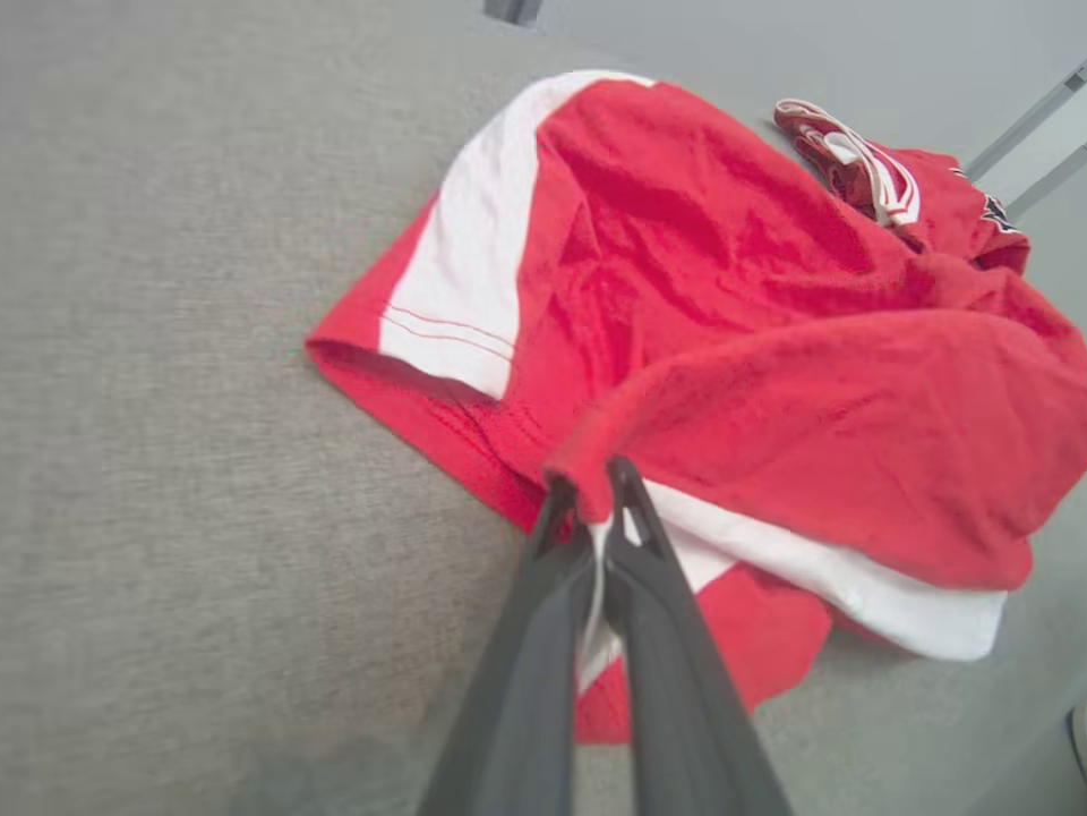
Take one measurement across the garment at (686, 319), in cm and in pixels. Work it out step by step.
Physical span ≈ 23.1 cm
Edge pixels: (464, 149), (1024, 578)
Span in the image = √((1024 - 464)² + (578 - 149)²) = 705 px
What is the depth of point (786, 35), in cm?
74.5
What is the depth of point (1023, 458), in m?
0.16
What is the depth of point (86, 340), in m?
0.14
